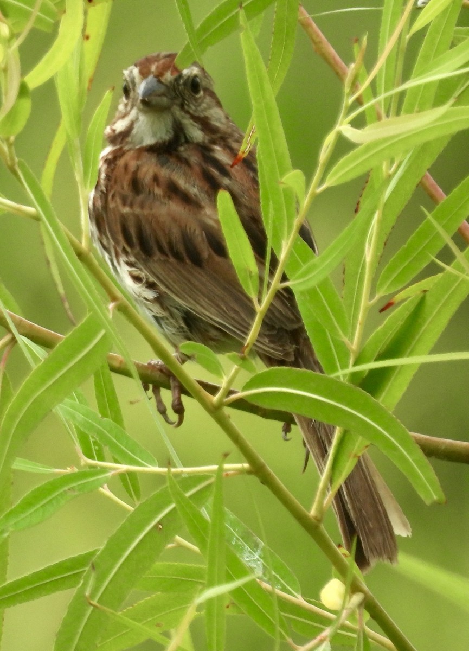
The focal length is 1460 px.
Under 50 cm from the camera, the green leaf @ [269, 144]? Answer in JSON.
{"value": true}

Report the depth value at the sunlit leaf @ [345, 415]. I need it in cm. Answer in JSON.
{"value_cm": 37.3}

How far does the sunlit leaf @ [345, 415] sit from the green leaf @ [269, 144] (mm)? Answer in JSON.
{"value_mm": 72}

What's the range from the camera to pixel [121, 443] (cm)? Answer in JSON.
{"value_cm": 41.2}

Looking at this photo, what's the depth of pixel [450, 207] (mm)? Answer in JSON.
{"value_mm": 385}

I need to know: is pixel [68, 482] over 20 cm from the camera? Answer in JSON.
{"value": true}

